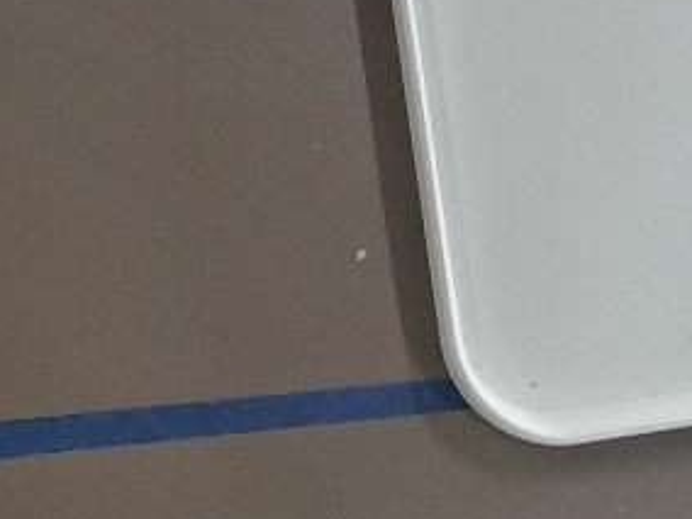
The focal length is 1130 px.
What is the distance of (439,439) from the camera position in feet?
1.05

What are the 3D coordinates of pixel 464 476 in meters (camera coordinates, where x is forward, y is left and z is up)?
(0.322, -0.034, -0.062)

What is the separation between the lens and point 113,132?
308mm

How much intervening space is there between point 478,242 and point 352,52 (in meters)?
0.07

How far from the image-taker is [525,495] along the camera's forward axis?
32.7 centimetres

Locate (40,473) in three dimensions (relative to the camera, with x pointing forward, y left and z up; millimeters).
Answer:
(285, 79, -55)

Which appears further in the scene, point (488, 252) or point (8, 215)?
point (488, 252)

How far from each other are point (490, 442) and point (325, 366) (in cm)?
5.4

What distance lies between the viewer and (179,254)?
0.31 metres

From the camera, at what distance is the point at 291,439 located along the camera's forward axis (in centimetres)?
30.8

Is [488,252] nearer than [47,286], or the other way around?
[47,286]

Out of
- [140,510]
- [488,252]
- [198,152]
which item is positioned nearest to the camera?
[140,510]

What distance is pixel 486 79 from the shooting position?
13.55 inches

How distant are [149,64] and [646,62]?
155 millimetres

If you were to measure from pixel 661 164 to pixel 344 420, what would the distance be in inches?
5.14

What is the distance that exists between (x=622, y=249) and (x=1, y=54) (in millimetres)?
188

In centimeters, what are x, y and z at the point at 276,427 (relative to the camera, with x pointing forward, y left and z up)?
(30.7, 1.9, -4.6)

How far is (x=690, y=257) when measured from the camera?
356 mm

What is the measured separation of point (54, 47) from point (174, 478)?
11.9 cm

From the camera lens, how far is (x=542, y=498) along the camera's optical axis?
1.077 ft

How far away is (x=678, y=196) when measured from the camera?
359mm

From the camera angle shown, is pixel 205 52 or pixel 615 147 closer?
pixel 205 52

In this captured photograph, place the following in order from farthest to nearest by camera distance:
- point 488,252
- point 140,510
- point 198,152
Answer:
point 488,252, point 198,152, point 140,510
